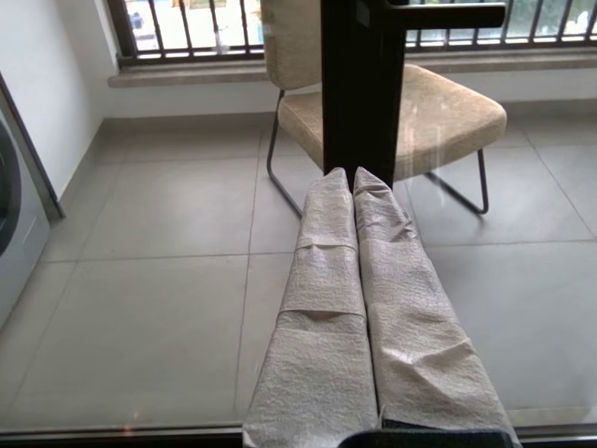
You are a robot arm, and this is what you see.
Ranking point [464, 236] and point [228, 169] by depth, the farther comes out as point [228, 169].
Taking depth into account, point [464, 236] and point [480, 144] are 34 cm apart.
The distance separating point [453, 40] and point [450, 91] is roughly 63 cm.
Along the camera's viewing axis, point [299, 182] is 194 cm out.
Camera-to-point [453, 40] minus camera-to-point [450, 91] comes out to 49 cm.
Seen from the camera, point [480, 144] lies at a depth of 151 cm.
